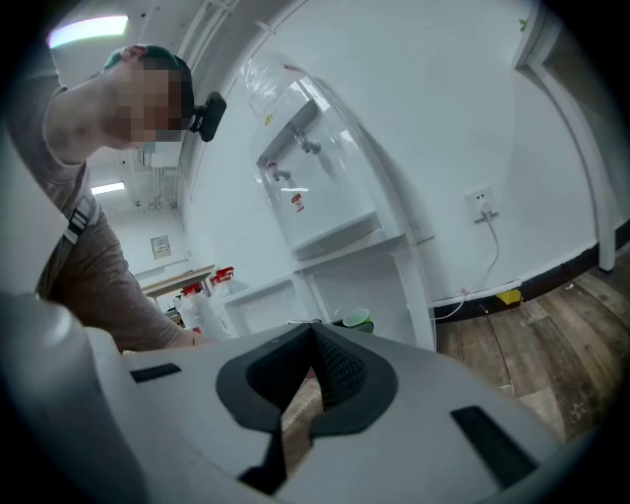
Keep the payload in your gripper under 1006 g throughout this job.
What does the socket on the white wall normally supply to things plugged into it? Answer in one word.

Electricity

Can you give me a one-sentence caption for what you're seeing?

A person with a device strapped to their head leans in near a white water dispenser.

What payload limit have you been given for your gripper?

Under 1006 g

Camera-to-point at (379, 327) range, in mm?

The camera is 502 millimeters from the point at (379, 327).

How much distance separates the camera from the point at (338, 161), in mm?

The depth is 286 millimeters.

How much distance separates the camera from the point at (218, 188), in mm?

The camera is 1283 millimeters from the point at (218, 188).

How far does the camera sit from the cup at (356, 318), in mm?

347 millimeters, roughly.

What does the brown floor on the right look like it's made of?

Wood or wood-look planks

